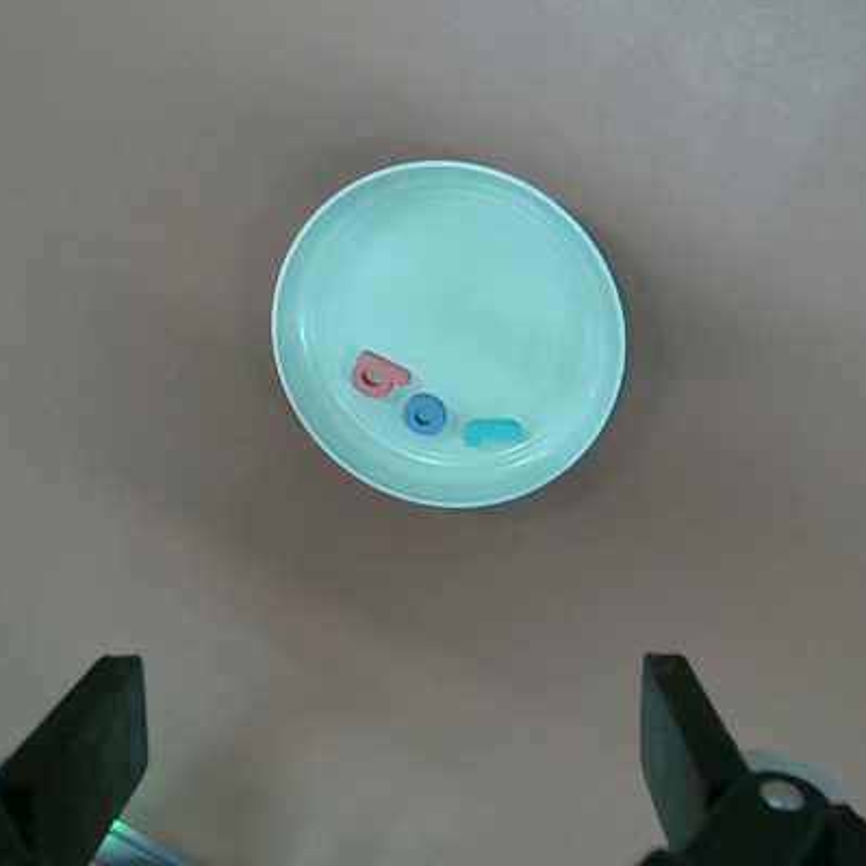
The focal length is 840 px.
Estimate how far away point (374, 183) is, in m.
0.449
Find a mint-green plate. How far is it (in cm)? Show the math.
Location: (439, 268)
Edge pixels: (321, 207), (574, 461)
Size in pixels = √((574 − 321)² + (461 − 207)²) = 359 px
True size ≈ 19.8 cm
Distance = focal length × true size ÷ size in pixels = 840 × 19.8 ÷ 359 = 46.3 cm
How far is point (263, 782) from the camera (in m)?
0.617
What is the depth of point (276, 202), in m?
0.483
